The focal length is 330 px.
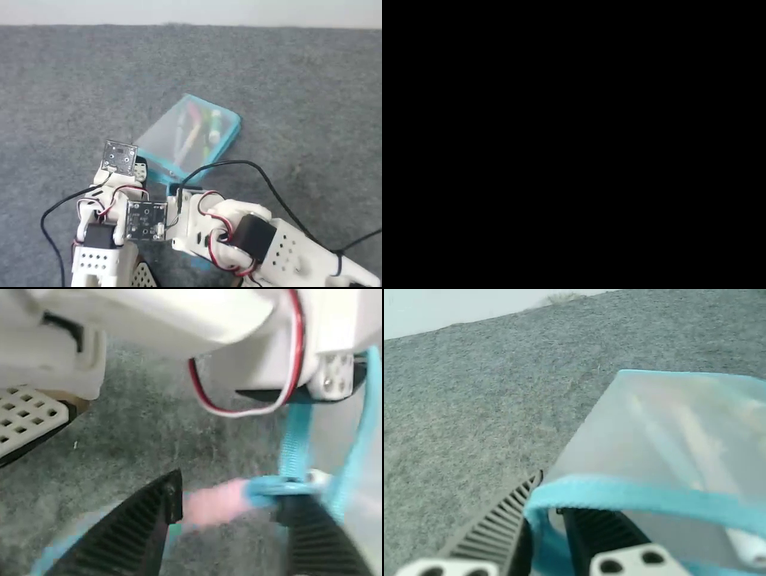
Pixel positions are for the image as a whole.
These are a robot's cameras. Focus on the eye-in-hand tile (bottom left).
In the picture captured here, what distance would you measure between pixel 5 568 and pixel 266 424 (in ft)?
0.67

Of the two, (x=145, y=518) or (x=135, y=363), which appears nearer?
(x=145, y=518)

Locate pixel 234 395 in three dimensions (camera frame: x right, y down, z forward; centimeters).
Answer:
(3.5, -3.0, 26.3)

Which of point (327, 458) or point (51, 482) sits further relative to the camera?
point (327, 458)

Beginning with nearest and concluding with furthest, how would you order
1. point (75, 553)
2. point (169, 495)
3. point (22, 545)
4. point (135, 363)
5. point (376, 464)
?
point (75, 553), point (169, 495), point (22, 545), point (135, 363), point (376, 464)

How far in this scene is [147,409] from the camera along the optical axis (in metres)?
0.24

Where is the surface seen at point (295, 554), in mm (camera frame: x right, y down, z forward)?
(28, 33, 87)

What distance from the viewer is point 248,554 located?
247mm

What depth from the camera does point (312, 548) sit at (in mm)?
89

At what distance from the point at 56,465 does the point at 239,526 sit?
5.40 inches

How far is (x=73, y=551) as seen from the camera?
3.51 inches

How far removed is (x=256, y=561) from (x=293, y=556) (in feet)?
0.58

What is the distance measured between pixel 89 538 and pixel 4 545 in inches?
6.01

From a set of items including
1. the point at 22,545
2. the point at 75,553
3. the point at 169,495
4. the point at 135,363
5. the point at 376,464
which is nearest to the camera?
the point at 75,553

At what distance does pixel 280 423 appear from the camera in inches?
10.52

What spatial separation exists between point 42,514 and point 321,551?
0.19 meters

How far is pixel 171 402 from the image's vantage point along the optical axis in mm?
249

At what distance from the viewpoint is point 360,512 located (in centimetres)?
26.9

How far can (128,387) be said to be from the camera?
24.4cm

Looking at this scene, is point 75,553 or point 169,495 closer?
point 75,553

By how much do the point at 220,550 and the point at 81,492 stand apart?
107mm

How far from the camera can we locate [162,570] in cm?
23.2

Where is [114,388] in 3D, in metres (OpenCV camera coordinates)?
(-0.055, -0.031, 0.241)
